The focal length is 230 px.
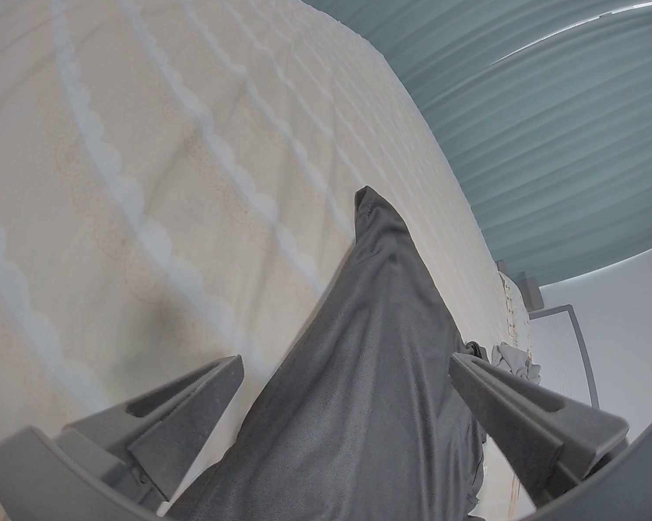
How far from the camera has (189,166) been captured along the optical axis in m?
0.130

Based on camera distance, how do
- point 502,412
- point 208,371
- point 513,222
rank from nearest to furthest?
point 502,412
point 208,371
point 513,222

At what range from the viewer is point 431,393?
247 millimetres

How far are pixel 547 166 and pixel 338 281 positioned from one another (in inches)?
66.28

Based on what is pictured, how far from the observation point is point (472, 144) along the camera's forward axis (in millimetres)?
1155

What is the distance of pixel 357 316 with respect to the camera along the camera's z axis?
18.9 centimetres

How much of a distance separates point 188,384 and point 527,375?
0.867 m

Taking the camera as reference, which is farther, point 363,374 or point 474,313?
point 474,313

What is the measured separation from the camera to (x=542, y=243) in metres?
1.240

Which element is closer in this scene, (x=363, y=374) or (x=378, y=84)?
(x=363, y=374)

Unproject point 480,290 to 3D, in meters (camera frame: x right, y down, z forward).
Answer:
(0.508, 0.104, 0.649)

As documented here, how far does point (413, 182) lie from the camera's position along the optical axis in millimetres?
431

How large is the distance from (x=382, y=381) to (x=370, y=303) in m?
0.076

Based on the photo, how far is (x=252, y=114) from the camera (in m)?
0.178

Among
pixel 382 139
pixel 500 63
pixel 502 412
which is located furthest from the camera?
pixel 500 63

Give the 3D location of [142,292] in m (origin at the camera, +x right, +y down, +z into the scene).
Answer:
(-0.094, 0.017, 0.099)

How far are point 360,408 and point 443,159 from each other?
111.1 cm

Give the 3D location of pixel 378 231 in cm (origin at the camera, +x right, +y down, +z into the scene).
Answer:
(5.8, -3.1, 24.2)

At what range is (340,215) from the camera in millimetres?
228

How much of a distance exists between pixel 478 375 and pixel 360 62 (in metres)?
0.742

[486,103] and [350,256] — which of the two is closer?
[350,256]

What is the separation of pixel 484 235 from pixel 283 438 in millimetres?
1810

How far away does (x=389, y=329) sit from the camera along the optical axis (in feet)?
0.729
